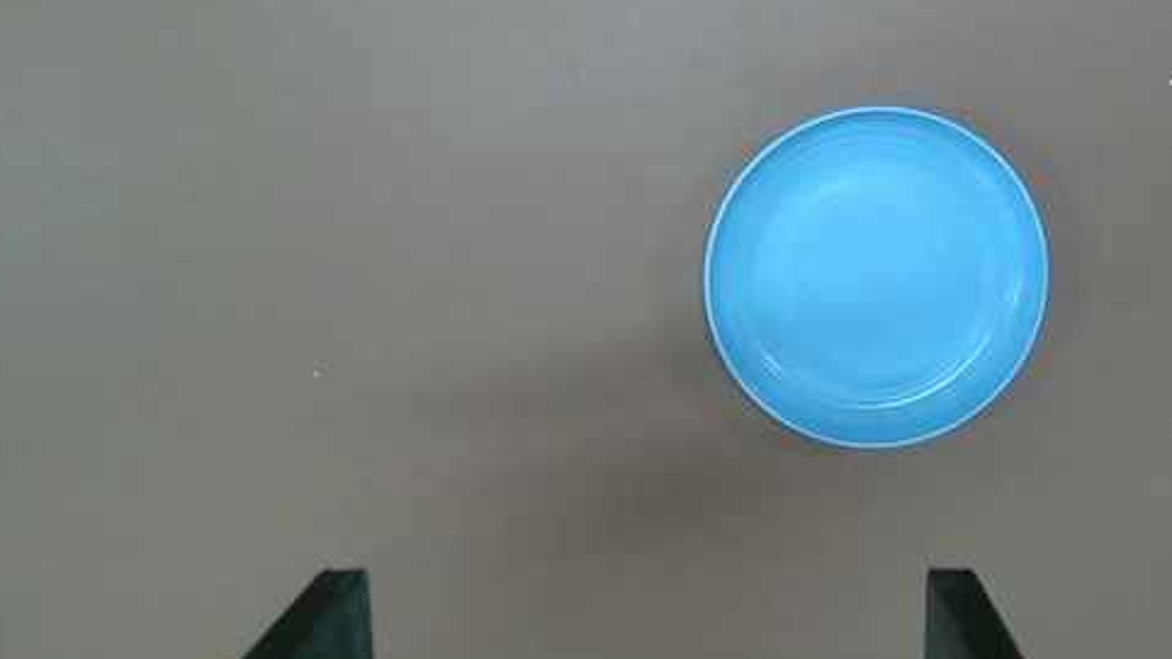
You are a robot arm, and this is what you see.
true width of the blue plate located at <879, 254>: 19.5 cm
